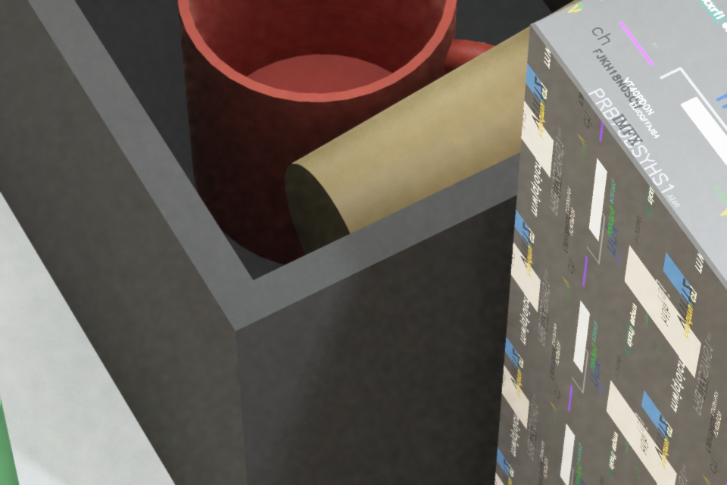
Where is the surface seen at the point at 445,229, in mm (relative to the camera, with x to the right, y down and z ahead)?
(21, -3, 755)

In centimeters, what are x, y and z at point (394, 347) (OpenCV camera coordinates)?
(0.8, 2.8, 79.1)

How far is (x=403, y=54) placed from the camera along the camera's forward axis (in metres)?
0.965

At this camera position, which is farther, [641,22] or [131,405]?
[131,405]

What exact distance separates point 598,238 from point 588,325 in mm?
39

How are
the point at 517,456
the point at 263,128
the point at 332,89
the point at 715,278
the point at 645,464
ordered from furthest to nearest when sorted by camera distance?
the point at 332,89 > the point at 263,128 > the point at 517,456 > the point at 645,464 > the point at 715,278

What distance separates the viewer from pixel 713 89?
64.4 centimetres

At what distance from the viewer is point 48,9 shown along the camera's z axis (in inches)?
31.13

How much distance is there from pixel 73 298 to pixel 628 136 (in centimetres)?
32.6

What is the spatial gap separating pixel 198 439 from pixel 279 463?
0.135 feet

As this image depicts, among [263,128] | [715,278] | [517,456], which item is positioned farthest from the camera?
[263,128]

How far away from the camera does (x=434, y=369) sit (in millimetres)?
813

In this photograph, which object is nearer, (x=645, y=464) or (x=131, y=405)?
(x=645, y=464)

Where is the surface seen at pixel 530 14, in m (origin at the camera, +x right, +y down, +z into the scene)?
(0.055, -0.076, 0.996)

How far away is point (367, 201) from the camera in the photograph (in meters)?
0.818

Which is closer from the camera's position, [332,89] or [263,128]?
[263,128]

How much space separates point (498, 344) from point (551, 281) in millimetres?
107

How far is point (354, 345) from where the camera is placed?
2.552ft

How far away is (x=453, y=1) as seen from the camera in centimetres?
88.5

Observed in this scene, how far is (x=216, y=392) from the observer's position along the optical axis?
792 mm

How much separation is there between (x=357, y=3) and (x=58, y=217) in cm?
13.0

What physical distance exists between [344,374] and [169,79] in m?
0.221

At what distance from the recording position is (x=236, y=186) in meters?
0.919
